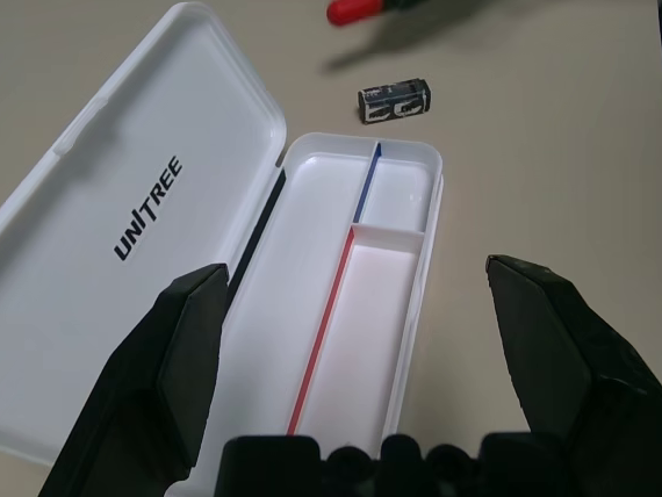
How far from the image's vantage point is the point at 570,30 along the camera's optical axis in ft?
1.07

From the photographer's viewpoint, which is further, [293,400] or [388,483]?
[293,400]

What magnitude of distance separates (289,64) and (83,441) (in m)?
0.31

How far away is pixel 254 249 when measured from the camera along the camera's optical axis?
22.8 centimetres

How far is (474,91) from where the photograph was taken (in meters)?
0.30

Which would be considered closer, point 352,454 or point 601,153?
point 352,454

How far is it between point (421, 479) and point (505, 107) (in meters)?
0.27

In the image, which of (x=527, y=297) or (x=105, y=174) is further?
(x=105, y=174)

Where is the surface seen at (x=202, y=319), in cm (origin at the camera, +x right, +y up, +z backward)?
(-2.9, -1.6, -10.3)

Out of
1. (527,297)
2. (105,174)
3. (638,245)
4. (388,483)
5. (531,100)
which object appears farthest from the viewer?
(531,100)

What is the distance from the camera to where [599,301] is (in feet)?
0.67

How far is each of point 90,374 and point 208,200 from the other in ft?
0.30

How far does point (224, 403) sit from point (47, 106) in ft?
0.91

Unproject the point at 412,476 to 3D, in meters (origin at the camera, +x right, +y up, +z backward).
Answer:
(0.011, -0.031, -0.061)

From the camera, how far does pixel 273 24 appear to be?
37.2 centimetres

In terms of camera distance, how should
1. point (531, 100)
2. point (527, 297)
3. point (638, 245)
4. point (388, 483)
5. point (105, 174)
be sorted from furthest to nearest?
point (531, 100) > point (638, 245) > point (105, 174) > point (527, 297) > point (388, 483)

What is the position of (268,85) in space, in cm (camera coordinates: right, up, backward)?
(-4.4, 11.4, -32.3)

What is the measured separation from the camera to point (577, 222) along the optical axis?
22.9 centimetres

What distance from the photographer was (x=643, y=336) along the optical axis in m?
0.19

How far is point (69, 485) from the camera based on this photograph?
2.42 inches

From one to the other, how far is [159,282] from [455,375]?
12.9 centimetres

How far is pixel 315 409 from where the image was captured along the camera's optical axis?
7.22 inches

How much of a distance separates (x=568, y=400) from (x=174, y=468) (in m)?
0.07
